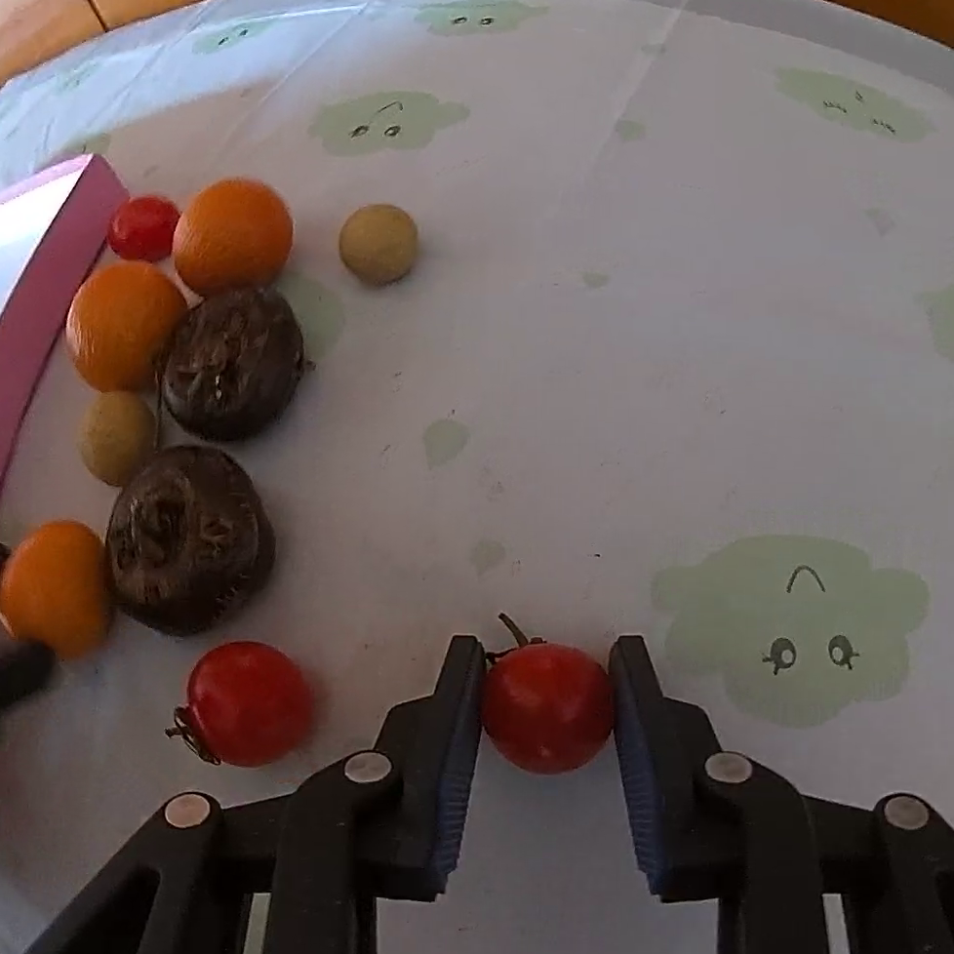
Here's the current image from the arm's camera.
Q1. Judging by the image, how wide do you think the red tomato is? Reply in plain English.
A1. 0.026 m wide.

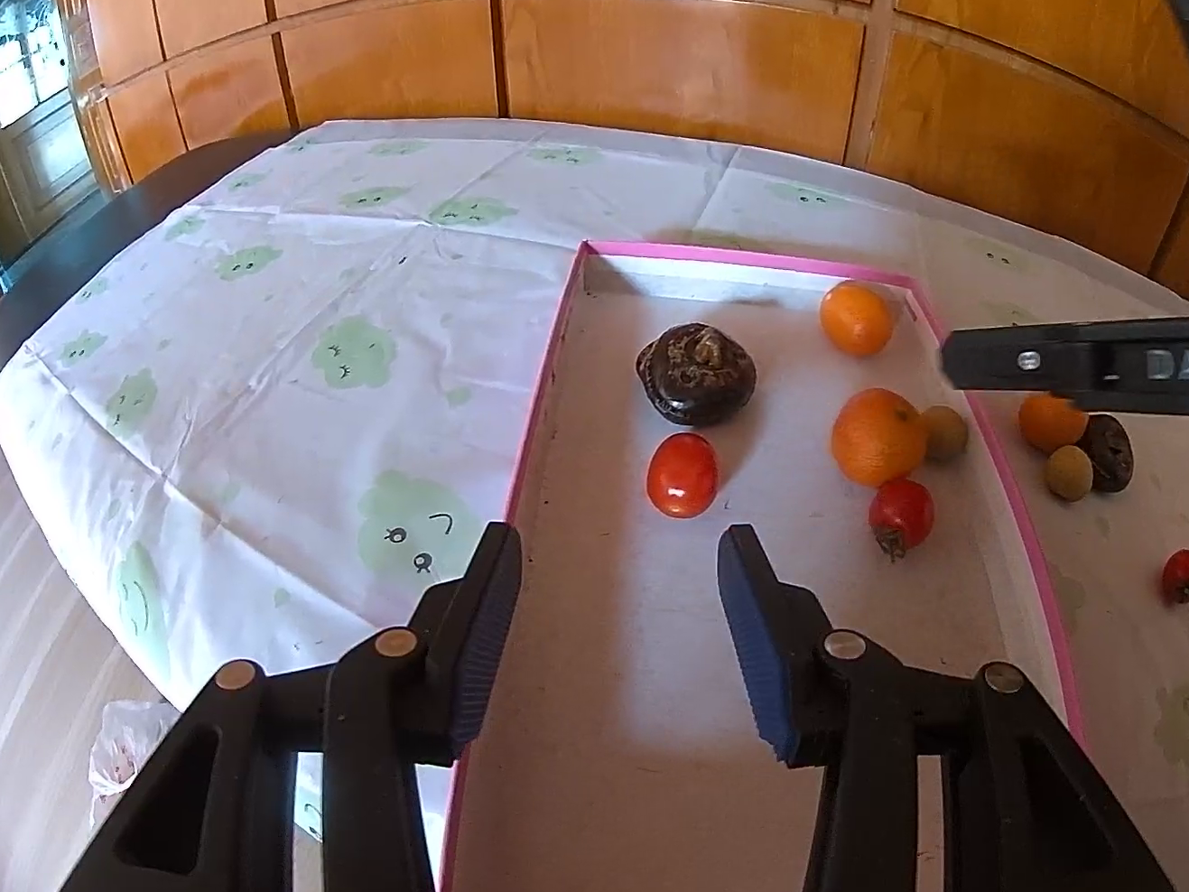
Q2. Judging by the image, how wide do you think the tomato is? Reply in plain English.
A2. 0.025 m wide.

